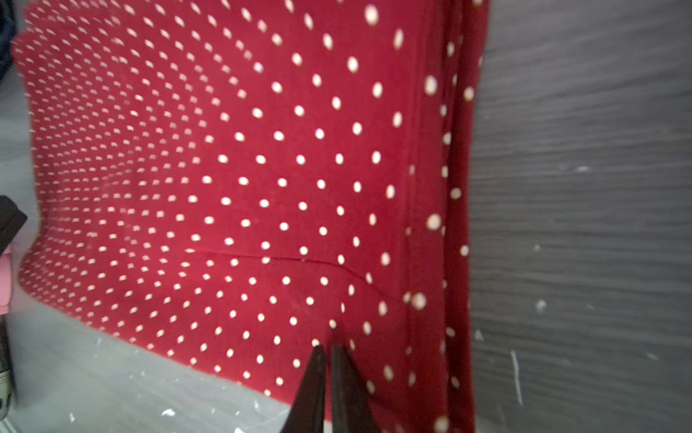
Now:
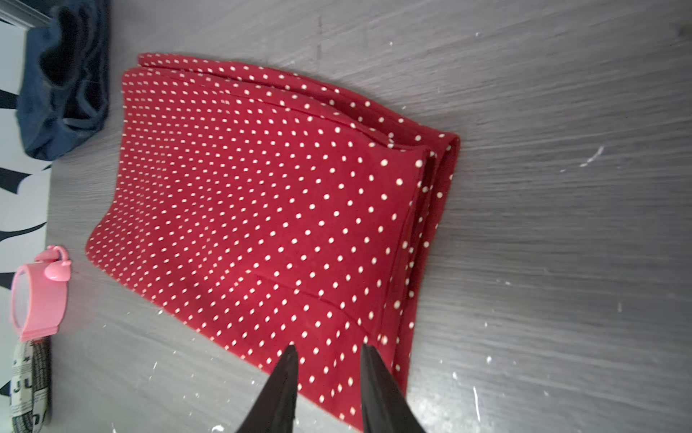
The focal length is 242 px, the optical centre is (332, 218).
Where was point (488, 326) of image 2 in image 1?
[540, 249]
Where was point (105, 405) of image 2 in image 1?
[60, 388]
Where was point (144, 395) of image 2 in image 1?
[93, 376]
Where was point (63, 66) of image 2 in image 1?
out of view
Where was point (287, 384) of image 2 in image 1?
on the gripper
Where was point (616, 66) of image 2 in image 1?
out of view
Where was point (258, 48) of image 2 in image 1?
out of view
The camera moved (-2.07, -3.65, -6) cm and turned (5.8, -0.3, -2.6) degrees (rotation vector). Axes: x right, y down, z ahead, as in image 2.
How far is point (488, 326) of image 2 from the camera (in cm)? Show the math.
Match in image 1: (540, 249)
Lens distortion: small, but non-square pixels can throw off triangulation
Depth by eye ≈ 13.6 cm
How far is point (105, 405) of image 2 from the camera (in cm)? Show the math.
Match in image 1: (60, 388)
Lens distortion: small, but non-square pixels can throw off triangulation
Depth by eye ≈ 32.6 cm
